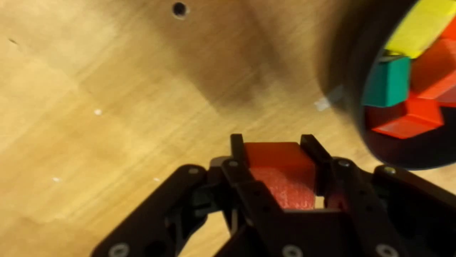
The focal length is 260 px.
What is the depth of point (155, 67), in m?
0.200
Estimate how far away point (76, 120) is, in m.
0.212
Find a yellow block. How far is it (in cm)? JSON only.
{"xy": [421, 27], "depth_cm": 17.8}
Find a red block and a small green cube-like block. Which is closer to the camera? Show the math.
Red block: pixel (403, 120), depth ~ 20.8 cm
Small green cube-like block: pixel (388, 85), depth ~ 18.6 cm
Depths: 18.6 < 20.8
Answer: small green cube-like block
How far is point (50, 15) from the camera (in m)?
0.170
